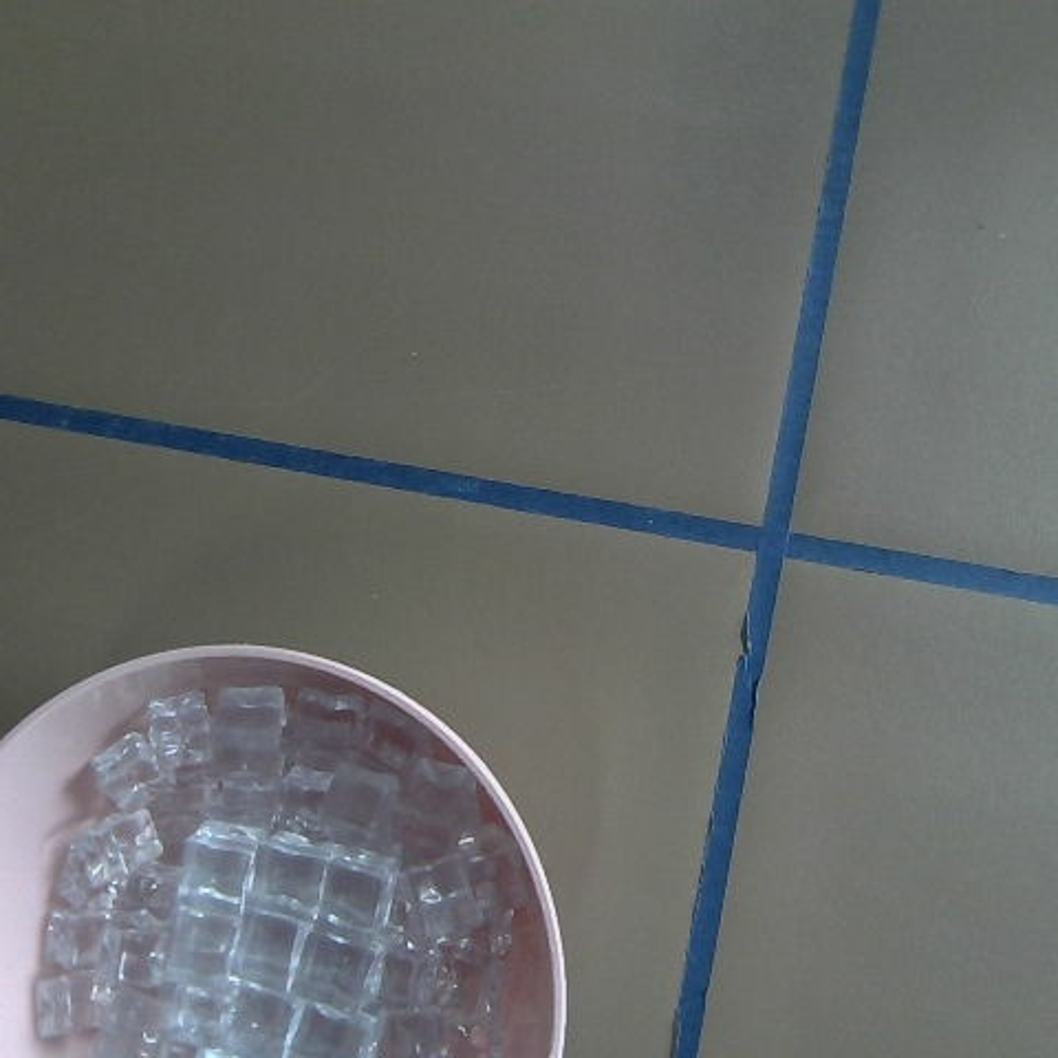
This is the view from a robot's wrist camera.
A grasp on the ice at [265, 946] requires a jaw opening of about 2.1cm.
